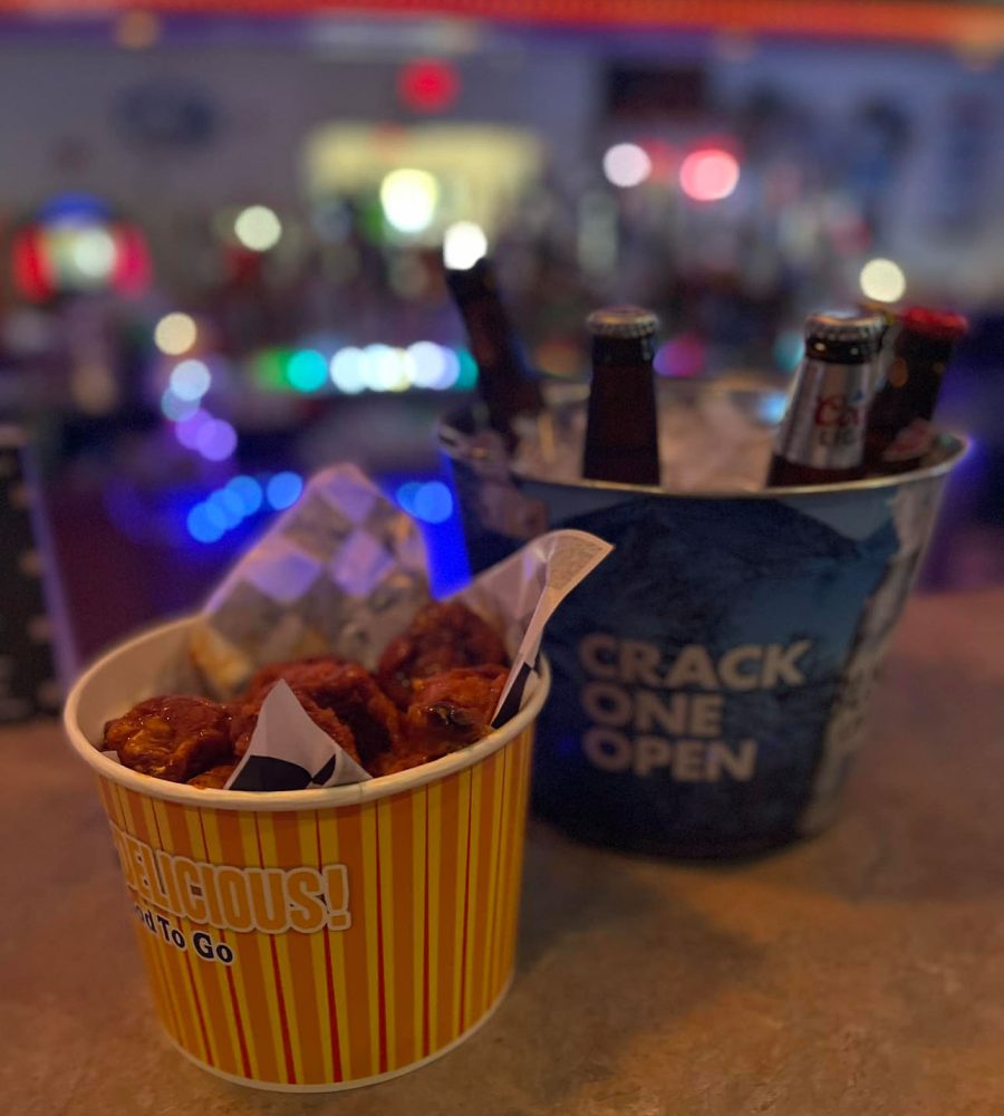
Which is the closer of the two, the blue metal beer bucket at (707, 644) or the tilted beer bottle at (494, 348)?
The blue metal beer bucket.
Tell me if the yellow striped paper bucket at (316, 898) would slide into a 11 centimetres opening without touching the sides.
No.
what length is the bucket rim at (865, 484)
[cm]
19.2 centimetres.
